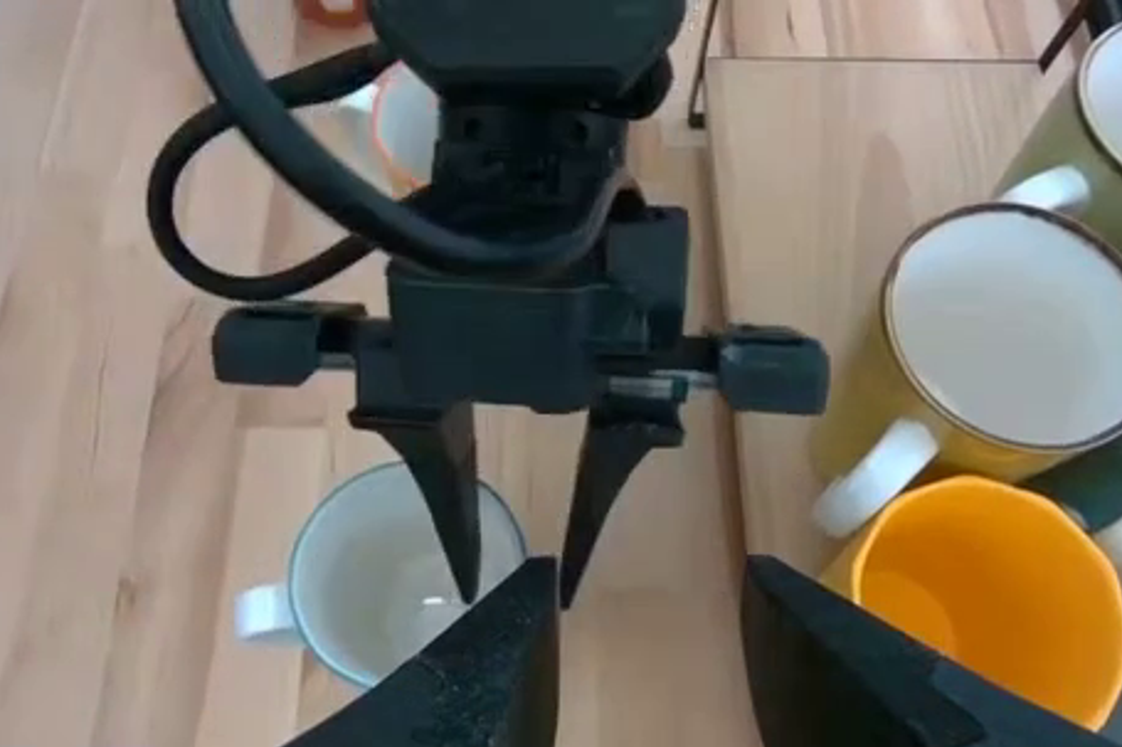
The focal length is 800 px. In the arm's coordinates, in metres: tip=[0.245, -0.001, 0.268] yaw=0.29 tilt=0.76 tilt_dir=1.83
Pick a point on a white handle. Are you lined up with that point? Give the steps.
White handle: at (866, 489)
Going straight down, the gripper lands at: (590, 727)
Gap right in the picture ≈ 0.086 m
Gap up in the picture ≈ 0.065 m
Picture right, in the arm's axes = (cos(yaw), sin(yaw)) = (cos(0.29), sin(0.29)) = (0.958, 0.286)
Picture up, in the arm's axes = (-sin(yaw), cos(yaw)) = (-0.286, 0.958)
Move = gap right × picture right + gap up × picture up = 0.086 × (0.958, 0.286) + 0.065 × (-0.286, 0.958) = (0.064, 0.087) m
New position = tip + move = (0.245, -0.001) + (0.064, 0.087) = (0.309, 0.086) m
Length of the move = √(0.064² + 0.087²) = 0.108 m
Lined up (within 0.02 m)? 0.108 ≥ 0.02, so no
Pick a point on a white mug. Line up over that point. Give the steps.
White mug: at (361, 558)
Going straight down, the gripper lands at: (590, 727)
Gap right in the picture ≈ -0.093 m
Gap up in the picture ≈ 0.057 m
Picture right, in the arm's axes = (cos(yaw), sin(yaw)) = (cos(0.29), sin(0.29)) = (0.958, 0.286)
Picture up, in the arm's axes = (-sin(yaw), cos(yaw)) = (-0.286, 0.958)
Move = gap right × picture right + gap up × picture up = -0.093 × (0.958, 0.286) + 0.057 × (-0.286, 0.958) = (-0.105, 0.028) m
New position = tip + move = (0.245, -0.001) + (-0.105, 0.028) = (0.140, 0.027) m
Length of the move = √((-0.105)² + 0.028²) = 0.109 m
Lined up before the move (within 0.02 m)? 0.109 ≥ 0.02, so no
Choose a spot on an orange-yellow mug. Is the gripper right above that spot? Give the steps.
Orange-yellow mug: at (975, 568)
Going straight down, the gripper lands at: (590, 727)
Gap right in the picture ≈ 0.145 m
Gap up in the picture ≈ 0.052 m
Picture right, in the arm's axes = (cos(yaw), sin(yaw)) = (cos(0.29), sin(0.29)) = (0.958, 0.286)
Picture up, in the arm's axes = (-sin(yaw), cos(yaw)) = (-0.286, 0.958)
Move = gap right × picture right + gap up × picture up = 0.145 × (0.958, 0.286) + 0.052 × (-0.286, 0.958) = (0.124, 0.091) m
New position = tip + move = (0.245, -0.001) + (0.124, 0.091) = (0.369, 0.090) m
Length of the move = √(0.124² + 0.091²) = 0.154 m
Lined up (within 0.02 m)? 0.154 ≥ 0.02, so no
